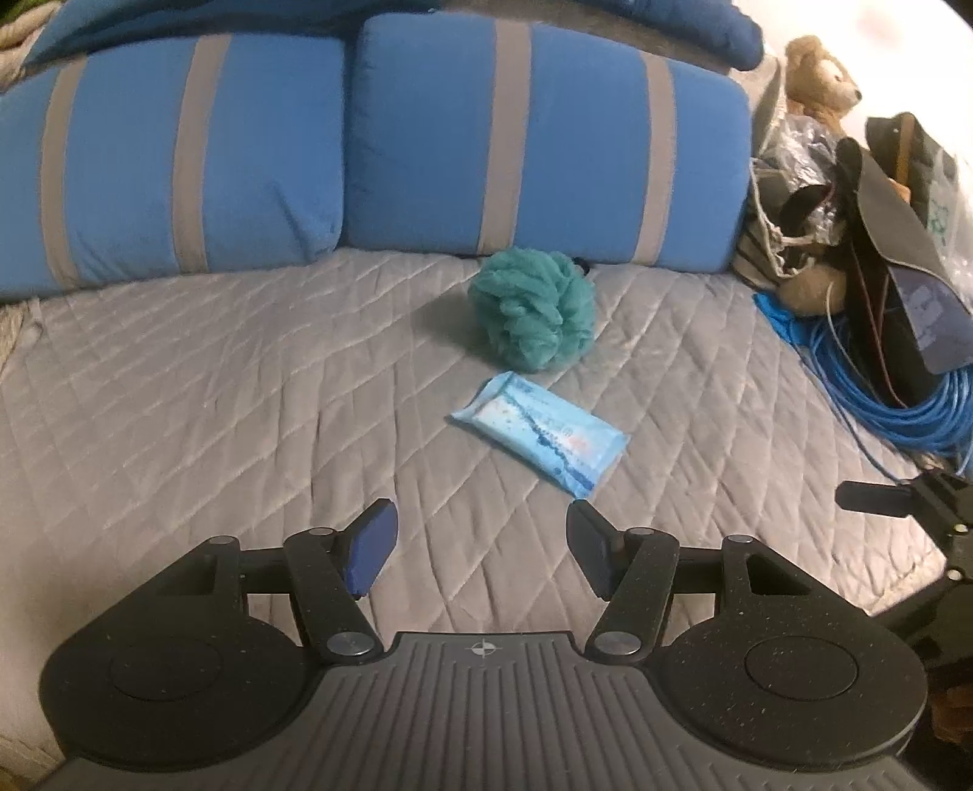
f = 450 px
1. In terms of width, is the teal bath pouf smaller than 27 centimeters?
Yes
2. If the robot picked up the teal bath pouf and carried it over to the tissue pack, would it move up or down in the image?
down
